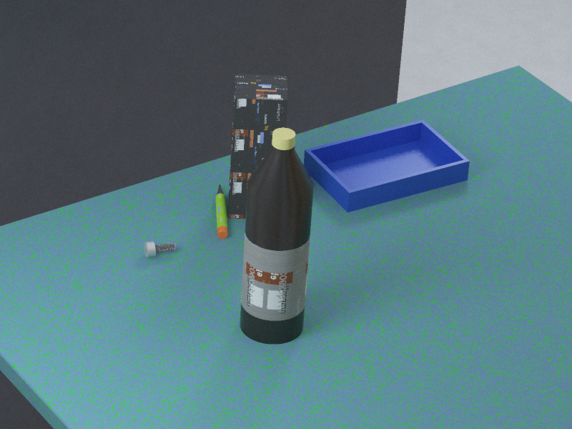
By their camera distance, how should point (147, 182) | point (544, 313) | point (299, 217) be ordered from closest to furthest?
point (299, 217)
point (544, 313)
point (147, 182)

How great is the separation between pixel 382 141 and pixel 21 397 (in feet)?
2.83

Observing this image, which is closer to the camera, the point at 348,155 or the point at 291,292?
the point at 291,292

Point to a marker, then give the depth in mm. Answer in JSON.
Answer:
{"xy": [221, 214], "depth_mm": 3463}

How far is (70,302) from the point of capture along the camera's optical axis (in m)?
3.28

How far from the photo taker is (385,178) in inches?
141.42

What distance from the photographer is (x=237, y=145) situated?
3.41 meters

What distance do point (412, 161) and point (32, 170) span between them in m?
0.64

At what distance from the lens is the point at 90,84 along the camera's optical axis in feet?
12.56

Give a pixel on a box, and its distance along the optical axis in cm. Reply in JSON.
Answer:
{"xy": [253, 130], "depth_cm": 339.8}

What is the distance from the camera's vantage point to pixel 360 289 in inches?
131.82

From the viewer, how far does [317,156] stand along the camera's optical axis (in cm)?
359.9

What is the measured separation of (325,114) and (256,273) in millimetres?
1042

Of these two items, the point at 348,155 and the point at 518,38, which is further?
the point at 518,38

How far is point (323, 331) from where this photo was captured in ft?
10.70

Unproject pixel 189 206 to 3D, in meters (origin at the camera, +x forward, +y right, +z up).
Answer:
(3.501, -0.144, 0.011)

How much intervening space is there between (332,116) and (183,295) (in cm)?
95.2

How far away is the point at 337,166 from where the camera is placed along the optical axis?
361.2cm

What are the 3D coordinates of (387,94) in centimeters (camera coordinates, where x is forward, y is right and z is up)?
(424.4, 18.2, 21.6)
